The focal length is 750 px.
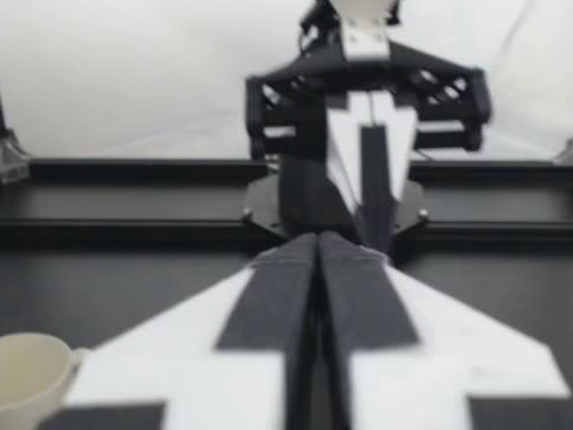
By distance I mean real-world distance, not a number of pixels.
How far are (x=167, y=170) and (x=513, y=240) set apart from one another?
41.4 centimetres

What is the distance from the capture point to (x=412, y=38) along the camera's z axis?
2.961ft

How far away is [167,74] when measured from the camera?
93.9 centimetres

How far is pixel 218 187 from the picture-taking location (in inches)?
34.80

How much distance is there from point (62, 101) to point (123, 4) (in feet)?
0.482

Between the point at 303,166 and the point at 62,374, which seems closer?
the point at 62,374

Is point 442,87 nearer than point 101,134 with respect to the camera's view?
Yes

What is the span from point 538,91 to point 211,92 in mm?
407

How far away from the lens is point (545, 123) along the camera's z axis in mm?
932

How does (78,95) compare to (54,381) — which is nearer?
(54,381)

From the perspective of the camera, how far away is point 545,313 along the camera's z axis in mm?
637

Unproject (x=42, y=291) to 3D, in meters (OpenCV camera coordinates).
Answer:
(-0.221, 0.070, 0.694)

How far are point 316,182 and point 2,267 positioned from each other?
1.025ft

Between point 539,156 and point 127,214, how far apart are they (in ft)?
1.707

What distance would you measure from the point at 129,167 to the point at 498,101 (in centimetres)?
46.1

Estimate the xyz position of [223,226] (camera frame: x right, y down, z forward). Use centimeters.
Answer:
(-6.4, 1.1, 77.4)

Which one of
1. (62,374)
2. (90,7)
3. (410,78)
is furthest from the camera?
(90,7)

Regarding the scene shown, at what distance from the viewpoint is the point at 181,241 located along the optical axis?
77.5cm

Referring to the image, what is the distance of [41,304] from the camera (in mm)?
672

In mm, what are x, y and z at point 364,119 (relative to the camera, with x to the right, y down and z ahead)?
(37, -46, 357)

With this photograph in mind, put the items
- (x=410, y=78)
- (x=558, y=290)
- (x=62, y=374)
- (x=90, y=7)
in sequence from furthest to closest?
(x=90, y=7), (x=558, y=290), (x=62, y=374), (x=410, y=78)

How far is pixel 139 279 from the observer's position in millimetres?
709

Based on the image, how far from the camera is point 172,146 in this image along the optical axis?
98.3 centimetres
